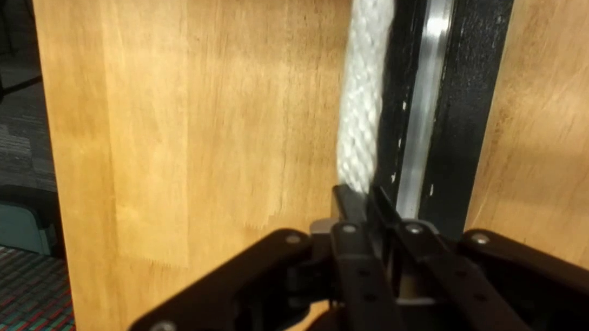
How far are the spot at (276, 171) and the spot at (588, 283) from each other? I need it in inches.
Best guess: 9.5 inches.

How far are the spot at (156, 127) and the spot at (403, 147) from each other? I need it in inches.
Best guess: 8.4 inches.

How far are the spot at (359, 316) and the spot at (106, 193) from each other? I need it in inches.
Best guess: 14.0 inches.

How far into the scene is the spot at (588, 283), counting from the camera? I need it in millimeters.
The camera is 100 millimeters from the spot at (588, 283).

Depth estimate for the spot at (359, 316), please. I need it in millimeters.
I'd estimate 79 millimeters.

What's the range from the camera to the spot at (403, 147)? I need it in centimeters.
Estimated at 23.2 centimeters.

